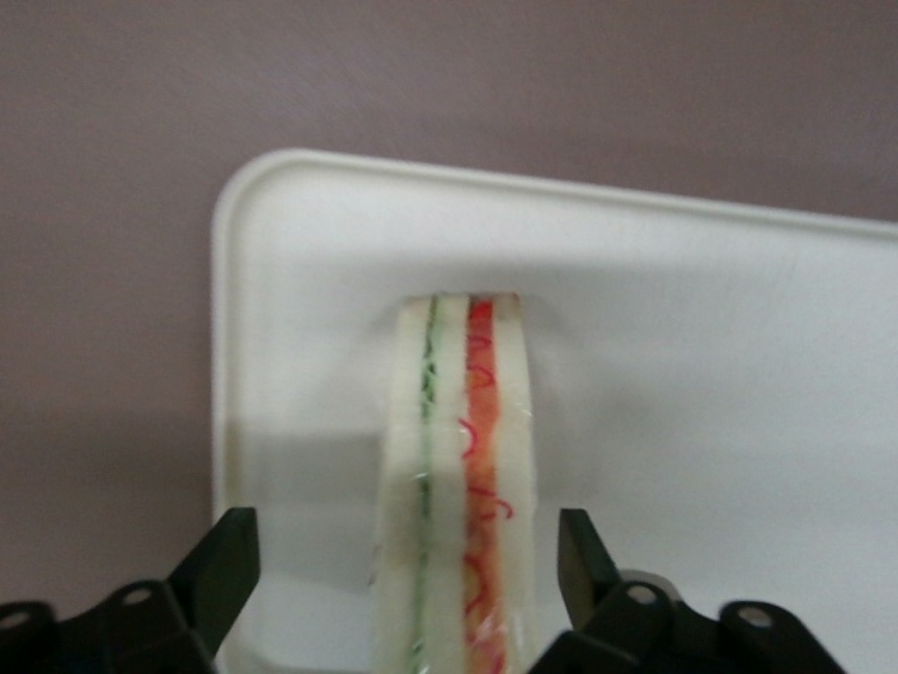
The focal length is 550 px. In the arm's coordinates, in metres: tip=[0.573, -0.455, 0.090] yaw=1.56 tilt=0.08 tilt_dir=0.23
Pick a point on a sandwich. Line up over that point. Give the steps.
Sandwich: pixel (462, 464)
Spot straight below the gripper: (414, 494)
Offset right in the picture ≈ 0.016 m
Offset up in the picture ≈ 0.006 m
Picture right, in the arm's axes = (cos(yaw), sin(yaw)) = (cos(1.56), sin(1.56)) = (0.011, 1.000)
Picture up, in the arm's axes = (-sin(yaw), cos(yaw)) = (-1.000, 0.011)
Move = offset right × picture right + offset up × picture up = 0.016 × (0.011, 1.000) + 0.006 × (-1.000, 0.011) = (-0.006, 0.016) m
Target = tip + move = (0.573, -0.455) + (-0.006, 0.016) = (0.567, -0.439) m
Length of the move = √((-0.006)² + 0.016²) = 0.017 m
Lined up before the move (within 0.02 m)? 0.017 < 0.02, so yes
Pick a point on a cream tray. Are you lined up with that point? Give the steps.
Cream tray: pixel (702, 351)
Spot straight below the gripper: (414, 494)
Offset right in the picture ≈ 0.123 m
Offset up in the picture ≈ 0.030 m
Picture right, in the arm's axes = (cos(yaw), sin(yaw)) = (cos(1.56), sin(1.56)) = (0.011, 1.000)
Picture up, in the arm's axes = (-sin(yaw), cos(yaw)) = (-1.000, 0.011)
Move = offset right × picture right + offset up × picture up = 0.123 × (0.011, 1.000) + 0.030 × (-1.000, 0.011) = (-0.029, 0.123) m
Target = tip + move = (0.573, -0.455) + (-0.029, 0.123) = (0.544, -0.332) m
Length of the move = √((-0.029)² + 0.123²) = 0.126 m
Lined up (within 0.02 m)? 0.126 ≥ 0.02, so no
